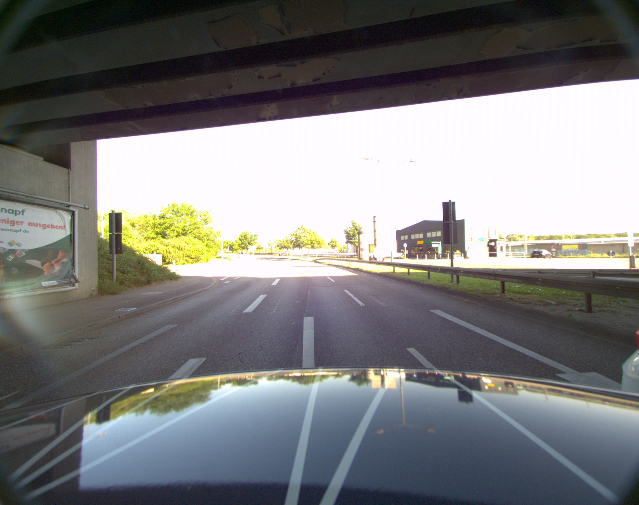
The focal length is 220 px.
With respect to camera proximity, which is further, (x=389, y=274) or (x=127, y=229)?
(x=127, y=229)

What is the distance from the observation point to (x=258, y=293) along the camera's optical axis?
10.4 meters

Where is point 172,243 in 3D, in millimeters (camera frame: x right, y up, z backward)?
(-27449, 2049, -41631)

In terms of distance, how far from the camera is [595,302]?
4196 mm

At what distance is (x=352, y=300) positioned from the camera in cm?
796

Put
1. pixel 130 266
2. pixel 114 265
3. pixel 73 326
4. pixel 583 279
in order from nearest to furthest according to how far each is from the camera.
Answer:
pixel 73 326, pixel 583 279, pixel 114 265, pixel 130 266

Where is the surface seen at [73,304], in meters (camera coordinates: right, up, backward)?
(-8.36, -1.68, -7.59)

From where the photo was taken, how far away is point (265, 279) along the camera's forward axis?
16.4 meters

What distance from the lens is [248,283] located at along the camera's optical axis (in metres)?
14.5

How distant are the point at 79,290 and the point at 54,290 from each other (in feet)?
2.85

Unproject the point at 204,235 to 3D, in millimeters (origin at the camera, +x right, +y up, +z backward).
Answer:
(-26506, 4493, -51262)

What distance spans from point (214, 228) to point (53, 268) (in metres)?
54.9

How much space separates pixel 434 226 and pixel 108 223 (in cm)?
4996

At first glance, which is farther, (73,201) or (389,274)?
(389,274)

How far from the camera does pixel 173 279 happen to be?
14.6m

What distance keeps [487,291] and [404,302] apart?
3228 millimetres

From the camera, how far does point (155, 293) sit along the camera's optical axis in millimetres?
10052

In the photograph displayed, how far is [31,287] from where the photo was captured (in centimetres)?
643

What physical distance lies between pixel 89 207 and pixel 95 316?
15.0 feet

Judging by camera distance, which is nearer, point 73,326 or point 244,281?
point 73,326

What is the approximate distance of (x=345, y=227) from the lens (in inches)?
2179

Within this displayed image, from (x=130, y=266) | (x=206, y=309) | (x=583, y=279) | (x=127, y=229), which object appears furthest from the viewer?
(x=127, y=229)

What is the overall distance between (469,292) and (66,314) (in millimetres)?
12408
